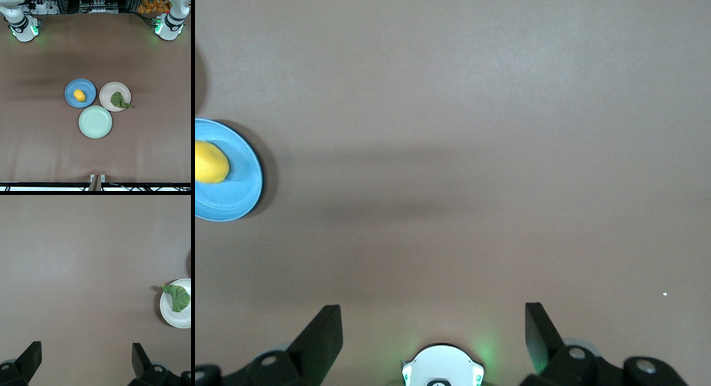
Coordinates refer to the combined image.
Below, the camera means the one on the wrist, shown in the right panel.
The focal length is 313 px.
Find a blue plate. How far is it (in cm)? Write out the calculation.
Pixel: (235, 193)
Edges: (228, 128), (228, 220)
Apparent size = 220 - 128 = 92 px
Real size ≈ 18.3 cm
Distance = focal length * real size / apparent size = 313 * 18.3 / 92 = 62.3 cm
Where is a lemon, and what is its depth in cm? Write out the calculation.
Pixel: (209, 161)
Edges: (212, 144), (212, 182)
Apparent size = 182 - 144 = 38 px
Real size ≈ 7.0 cm
Distance = focal length * real size / apparent size = 313 * 7.0 / 38 = 57.7 cm
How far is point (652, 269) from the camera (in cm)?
63.8
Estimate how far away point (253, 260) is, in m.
0.667
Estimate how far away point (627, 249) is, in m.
0.627
